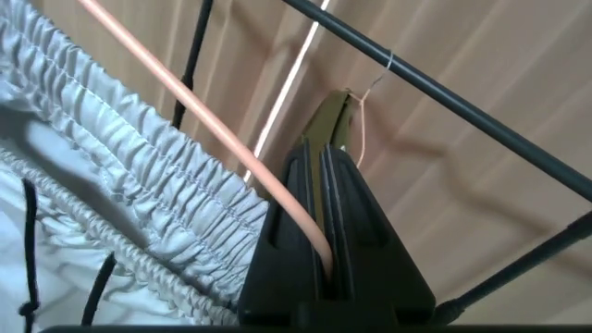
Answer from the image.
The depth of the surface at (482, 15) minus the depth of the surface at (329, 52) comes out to -16 cm.
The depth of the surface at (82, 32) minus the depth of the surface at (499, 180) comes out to 41 cm.
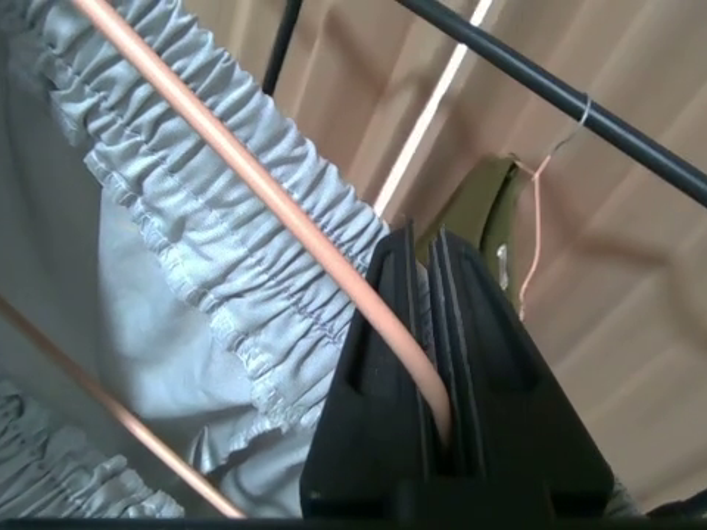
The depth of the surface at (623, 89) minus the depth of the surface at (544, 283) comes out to -16 cm.
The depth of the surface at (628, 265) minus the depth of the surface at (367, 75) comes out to -10 cm.
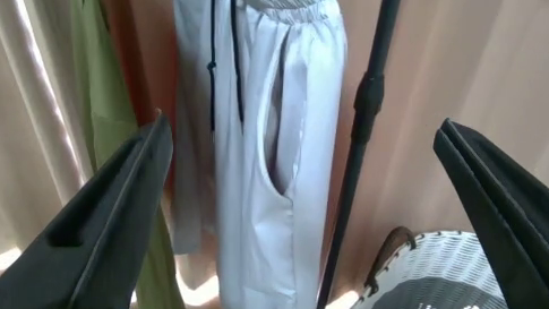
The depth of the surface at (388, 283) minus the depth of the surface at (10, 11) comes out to 10 cm.
